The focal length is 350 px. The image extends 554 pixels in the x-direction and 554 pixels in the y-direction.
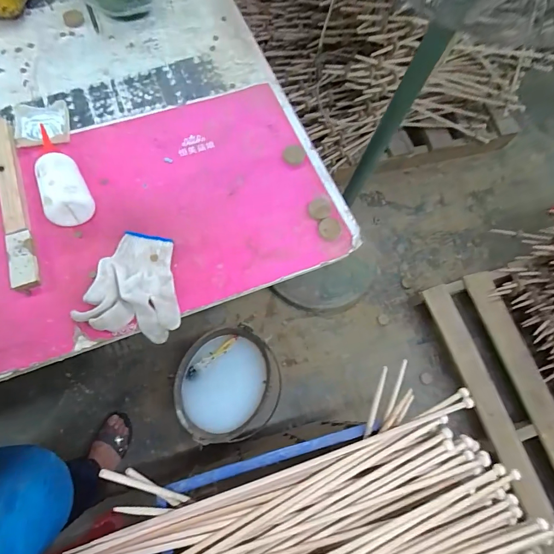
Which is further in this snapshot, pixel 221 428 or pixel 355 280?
pixel 355 280

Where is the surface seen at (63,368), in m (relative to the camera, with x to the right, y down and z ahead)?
(-0.628, 0.269, 0.992)

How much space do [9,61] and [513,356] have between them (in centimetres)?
141.7

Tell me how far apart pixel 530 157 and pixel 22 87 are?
1.710 metres

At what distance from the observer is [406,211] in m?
1.330

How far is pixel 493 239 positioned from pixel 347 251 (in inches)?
40.67

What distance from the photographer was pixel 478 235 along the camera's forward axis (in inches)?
51.54

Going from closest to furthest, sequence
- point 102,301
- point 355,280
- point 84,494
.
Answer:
point 102,301
point 84,494
point 355,280

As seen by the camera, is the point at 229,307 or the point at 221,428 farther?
the point at 229,307

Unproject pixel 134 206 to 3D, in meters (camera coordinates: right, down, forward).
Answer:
(-0.216, -0.106, 0.519)

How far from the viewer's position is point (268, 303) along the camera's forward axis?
113.4 cm

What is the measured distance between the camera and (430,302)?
110.9 centimetres

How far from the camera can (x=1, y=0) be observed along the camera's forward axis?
23.10 inches

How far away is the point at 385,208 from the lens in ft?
4.350

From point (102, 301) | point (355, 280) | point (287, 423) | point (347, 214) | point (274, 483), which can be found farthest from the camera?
point (355, 280)

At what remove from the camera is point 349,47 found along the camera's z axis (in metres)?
1.106

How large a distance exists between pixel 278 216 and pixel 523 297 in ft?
3.132

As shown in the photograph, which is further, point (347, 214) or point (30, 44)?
point (30, 44)

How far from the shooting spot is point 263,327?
1114 millimetres

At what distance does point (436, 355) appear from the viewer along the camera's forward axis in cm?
116.6

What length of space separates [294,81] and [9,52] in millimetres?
837

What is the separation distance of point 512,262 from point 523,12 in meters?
0.727

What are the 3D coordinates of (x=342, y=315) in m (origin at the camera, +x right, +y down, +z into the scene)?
(0.209, 0.126, 1.154)
